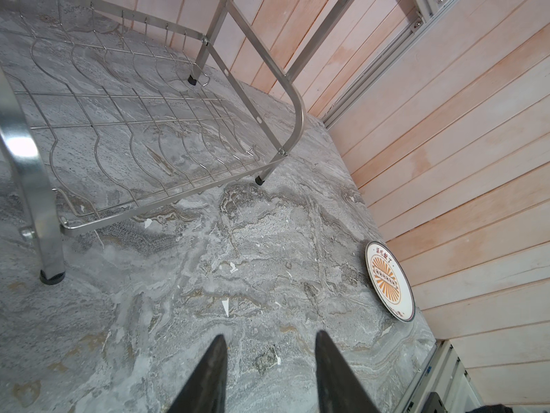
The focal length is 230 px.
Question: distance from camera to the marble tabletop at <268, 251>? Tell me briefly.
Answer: Estimated at 0.360 metres.

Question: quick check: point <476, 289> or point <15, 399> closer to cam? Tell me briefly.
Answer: Closer: point <15, 399>

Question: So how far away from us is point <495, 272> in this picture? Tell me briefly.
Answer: Estimated at 0.545 metres.

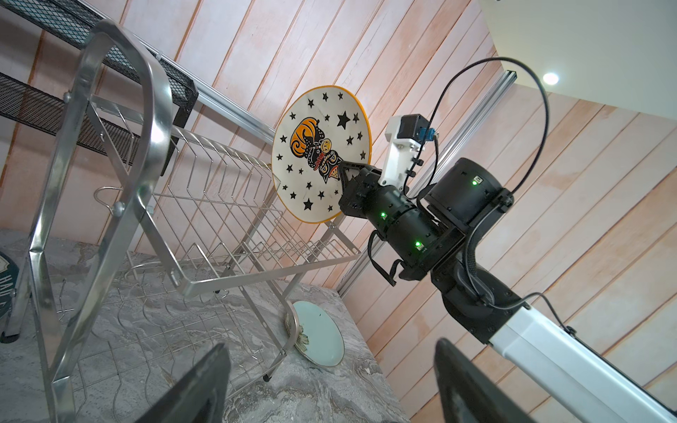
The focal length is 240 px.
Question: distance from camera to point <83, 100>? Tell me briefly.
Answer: Estimated at 0.234 metres.

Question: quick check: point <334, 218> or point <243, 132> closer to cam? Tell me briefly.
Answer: Closer: point <334, 218>

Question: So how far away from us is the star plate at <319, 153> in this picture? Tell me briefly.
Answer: Estimated at 0.402 metres.

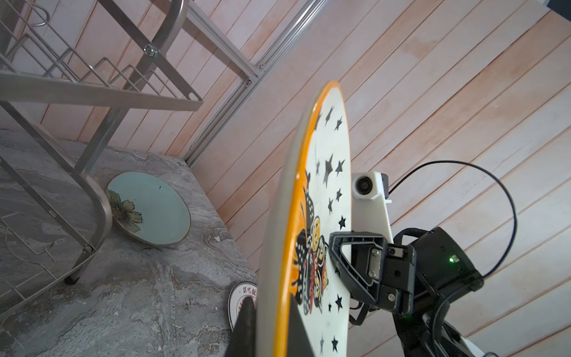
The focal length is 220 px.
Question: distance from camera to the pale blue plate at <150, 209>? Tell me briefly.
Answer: Estimated at 0.498 metres.

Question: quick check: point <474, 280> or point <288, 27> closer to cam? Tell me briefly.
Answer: Closer: point <474, 280>

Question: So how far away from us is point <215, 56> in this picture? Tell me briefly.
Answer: Estimated at 0.588 metres.

